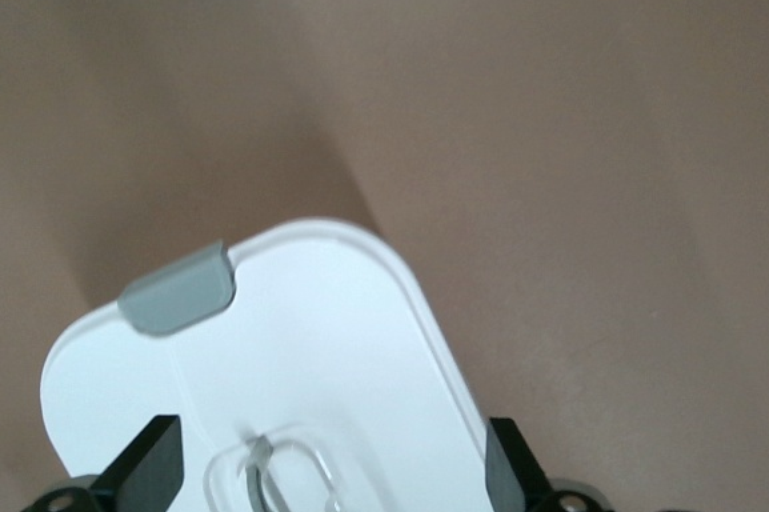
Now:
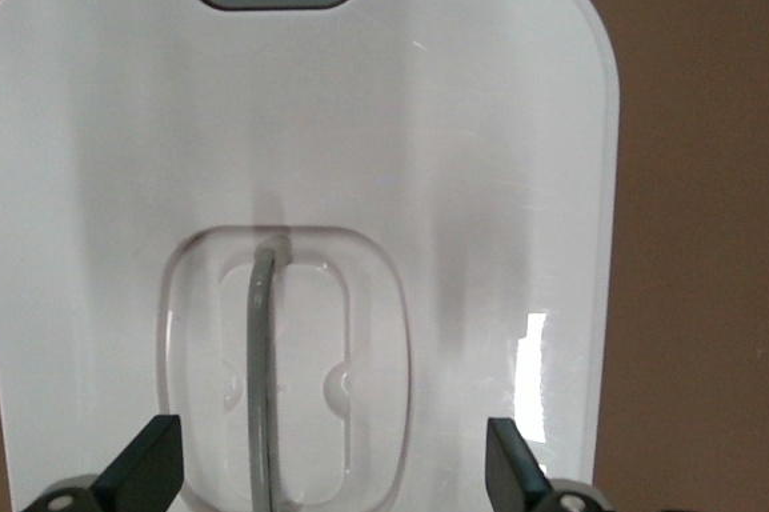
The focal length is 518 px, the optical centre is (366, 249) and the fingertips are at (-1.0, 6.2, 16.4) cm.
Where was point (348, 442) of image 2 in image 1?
out of view
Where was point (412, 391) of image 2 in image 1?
[381, 494]
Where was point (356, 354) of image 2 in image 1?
[337, 485]
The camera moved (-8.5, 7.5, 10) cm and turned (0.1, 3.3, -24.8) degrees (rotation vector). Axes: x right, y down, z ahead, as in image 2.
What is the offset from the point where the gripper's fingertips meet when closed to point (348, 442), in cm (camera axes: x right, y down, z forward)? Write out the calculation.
Match in image 1: out of view, so can't triangulate
Depth ≈ 19.7 cm
Right of the camera = (x - centre x) × depth / focal length = (348 - 366) × 19.7 / 518 = -0.7 cm
Down from the camera = (y - centre y) × depth / focal length = (442 - 249) × 19.7 / 518 = 7.3 cm
Offset = (right, down, depth) - fingertips = (-0.7, 7.3, 19.7) - (-1.0, 6.2, 16.4) = (0.3, 1.1, 3.3) cm
Between the fingers? no
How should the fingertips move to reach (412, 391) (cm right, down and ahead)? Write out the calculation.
Match in image 1: (381, 494)
Lens distortion: small
With the camera's turn undone = (381, 494) rotated by (-0.1, -3.3, 24.8) degrees = (247, 474)
Shift in x = 247 - 412 = -165 px
Pixels from centre = 247 - 366 = -119 px
Depth = (focal length × move right - pixels from centre × move ahead) / shift = (518 × (-8.5) - (-119) × 10) / (-165) = (-4403 - (-1190)) / (-165) = -3213 / (-165) = 19.5 cm
Right of the camera = (x - centre x) × depth / focal length = (412 - 366) × 19.5 / 518 = 1.7 cm
Down from the camera = (y - centre y) × depth / focal length = (391 - 249) × 19.5 / 518 = 5.3 cm
Offset = (right, down, depth) - fingertips = (1.7, 5.3, 19.5) - (-1.0, 6.2, 16.4) = (2.7, -0.9, 3.1) cm
Between the fingers? no
